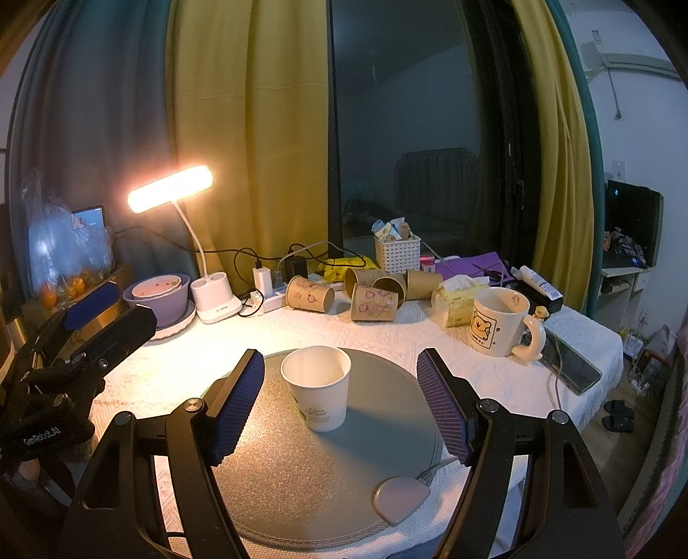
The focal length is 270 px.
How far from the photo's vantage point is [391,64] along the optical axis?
702 mm

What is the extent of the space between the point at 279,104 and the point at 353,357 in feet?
1.73

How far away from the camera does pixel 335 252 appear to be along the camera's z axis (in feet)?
2.27

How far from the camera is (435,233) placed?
1.03 meters

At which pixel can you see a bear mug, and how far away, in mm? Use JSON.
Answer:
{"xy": [503, 323], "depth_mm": 339}

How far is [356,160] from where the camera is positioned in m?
0.77

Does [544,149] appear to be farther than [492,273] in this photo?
Yes

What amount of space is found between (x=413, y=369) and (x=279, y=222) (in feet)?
1.41

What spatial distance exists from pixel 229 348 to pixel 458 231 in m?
1.04

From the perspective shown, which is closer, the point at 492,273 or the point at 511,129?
the point at 492,273

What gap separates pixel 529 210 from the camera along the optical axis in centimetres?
89.4

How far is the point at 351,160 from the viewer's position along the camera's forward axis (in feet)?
2.50

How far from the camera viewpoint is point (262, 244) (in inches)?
23.75

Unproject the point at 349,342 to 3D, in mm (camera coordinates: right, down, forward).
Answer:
(17, 105, 449)

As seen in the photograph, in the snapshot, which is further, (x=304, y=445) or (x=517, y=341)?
(x=517, y=341)

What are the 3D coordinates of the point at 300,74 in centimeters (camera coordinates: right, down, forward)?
(-8.5, -44.5, 43.5)

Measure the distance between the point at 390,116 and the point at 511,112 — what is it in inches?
23.36

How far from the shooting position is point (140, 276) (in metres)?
0.54
